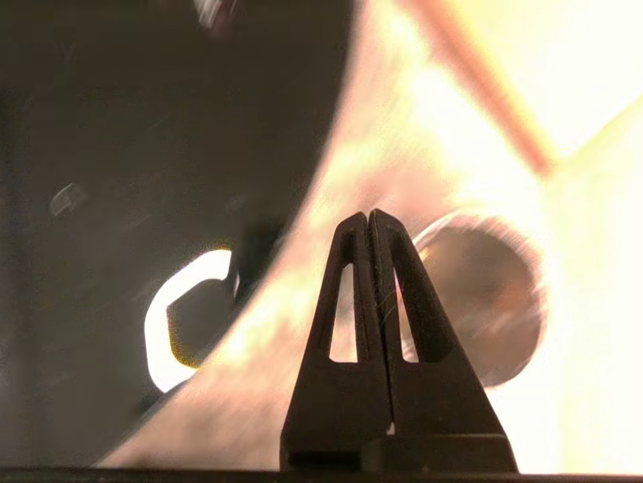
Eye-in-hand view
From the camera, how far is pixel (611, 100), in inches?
29.4 in

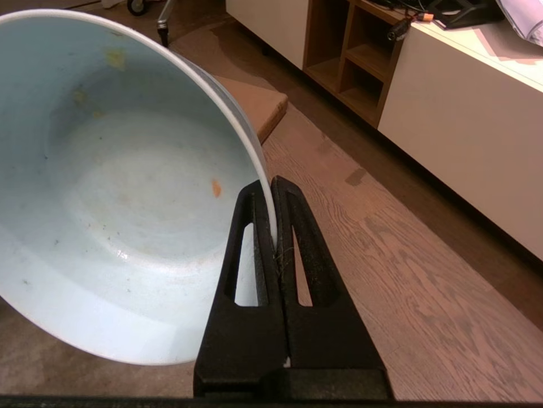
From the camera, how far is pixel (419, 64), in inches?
34.6 in

